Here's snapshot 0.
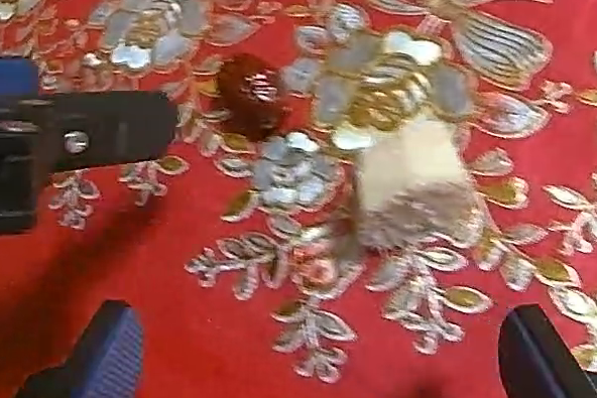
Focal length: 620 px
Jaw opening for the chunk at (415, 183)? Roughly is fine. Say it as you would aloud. three centimetres
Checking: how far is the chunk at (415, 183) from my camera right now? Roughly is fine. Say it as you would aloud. fifteen centimetres
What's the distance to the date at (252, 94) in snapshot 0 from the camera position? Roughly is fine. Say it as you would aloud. nineteen centimetres
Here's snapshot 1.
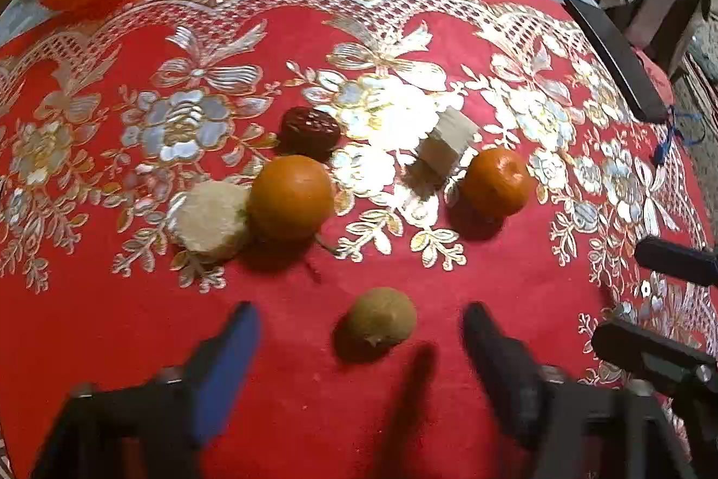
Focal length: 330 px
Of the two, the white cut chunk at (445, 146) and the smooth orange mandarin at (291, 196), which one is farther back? the white cut chunk
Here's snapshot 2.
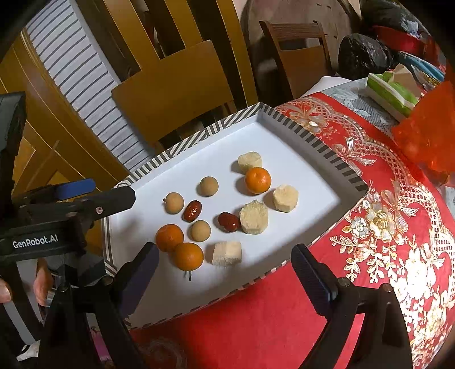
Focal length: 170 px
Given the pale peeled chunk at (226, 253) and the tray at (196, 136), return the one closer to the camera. the pale peeled chunk
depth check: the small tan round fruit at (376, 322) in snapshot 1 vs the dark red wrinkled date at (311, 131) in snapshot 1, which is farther the dark red wrinkled date
